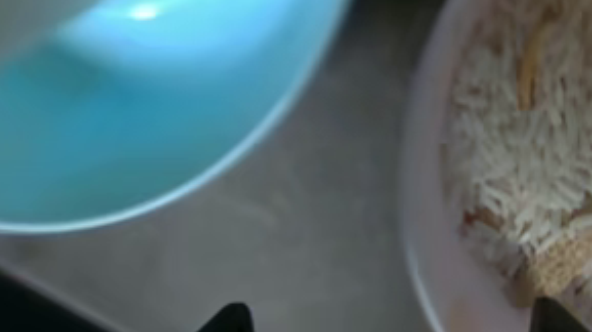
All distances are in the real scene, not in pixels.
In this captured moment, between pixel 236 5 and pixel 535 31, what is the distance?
6.3 cm

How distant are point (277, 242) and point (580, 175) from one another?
72mm

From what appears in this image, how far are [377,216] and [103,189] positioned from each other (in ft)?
0.21

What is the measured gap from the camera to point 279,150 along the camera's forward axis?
15.6 cm

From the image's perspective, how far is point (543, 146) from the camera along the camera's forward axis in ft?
0.43

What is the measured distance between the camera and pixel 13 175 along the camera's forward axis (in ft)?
0.41

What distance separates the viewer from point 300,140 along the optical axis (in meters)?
0.15

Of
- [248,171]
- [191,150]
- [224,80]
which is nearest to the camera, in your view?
[191,150]

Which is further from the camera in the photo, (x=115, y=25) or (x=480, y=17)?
(x=115, y=25)

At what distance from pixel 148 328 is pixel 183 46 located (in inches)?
2.96

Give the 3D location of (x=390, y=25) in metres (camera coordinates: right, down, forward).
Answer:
(0.021, -0.030, 0.141)

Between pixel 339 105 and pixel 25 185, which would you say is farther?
pixel 339 105

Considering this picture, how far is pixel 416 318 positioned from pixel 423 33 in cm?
7.0

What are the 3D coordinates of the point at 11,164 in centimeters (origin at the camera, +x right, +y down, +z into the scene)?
(-5.2, -0.1, 13.0)

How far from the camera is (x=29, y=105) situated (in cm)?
14.5

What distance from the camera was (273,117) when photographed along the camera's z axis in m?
0.10

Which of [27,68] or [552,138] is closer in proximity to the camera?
[552,138]

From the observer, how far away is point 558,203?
134 millimetres

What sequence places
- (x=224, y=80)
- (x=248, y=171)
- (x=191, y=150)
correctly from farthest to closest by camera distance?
1. (x=248, y=171)
2. (x=224, y=80)
3. (x=191, y=150)

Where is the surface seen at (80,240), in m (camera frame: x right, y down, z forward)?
(-0.052, 0.018, 0.173)

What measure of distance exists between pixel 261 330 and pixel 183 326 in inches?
0.79

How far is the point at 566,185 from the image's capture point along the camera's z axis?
133 mm

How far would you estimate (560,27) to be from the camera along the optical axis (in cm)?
12.5
